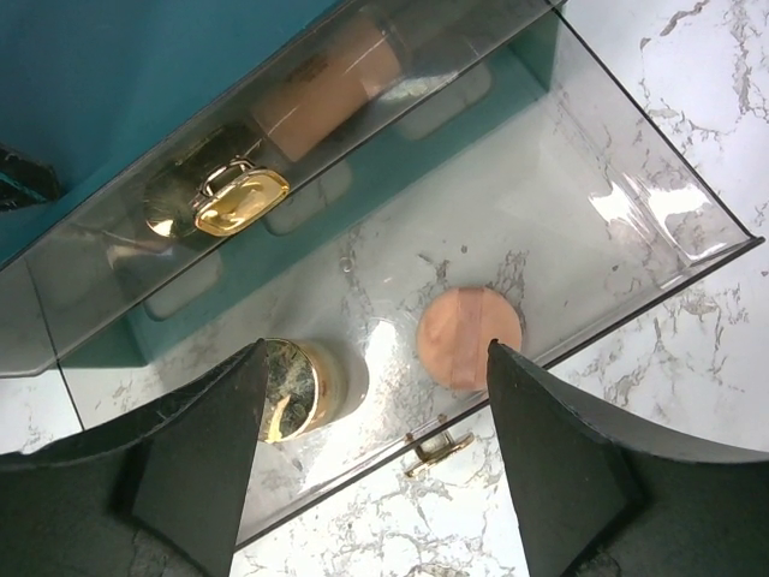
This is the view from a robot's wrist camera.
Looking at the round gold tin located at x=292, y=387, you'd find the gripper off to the right in this shot.
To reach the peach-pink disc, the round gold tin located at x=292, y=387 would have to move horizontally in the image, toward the right.
